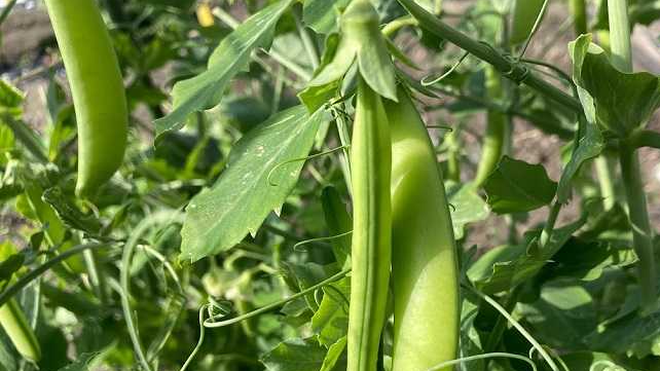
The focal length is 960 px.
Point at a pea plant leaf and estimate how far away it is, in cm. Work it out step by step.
Location: (251, 184)
Opposite edges: (185, 258), (319, 110)
Size in the image = sqrt((319 - 185)**2 + (258 - 110)**2) = 200 px
True size ~ 4.9 cm
Depth = focal length * true size / size in the image = 960 * 4.9 / 200 = 23.5 cm
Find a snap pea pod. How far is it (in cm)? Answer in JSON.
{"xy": [367, 253], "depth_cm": 20.3}
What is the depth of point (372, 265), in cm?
20.4
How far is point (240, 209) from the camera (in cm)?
23.1
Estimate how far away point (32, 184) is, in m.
0.31
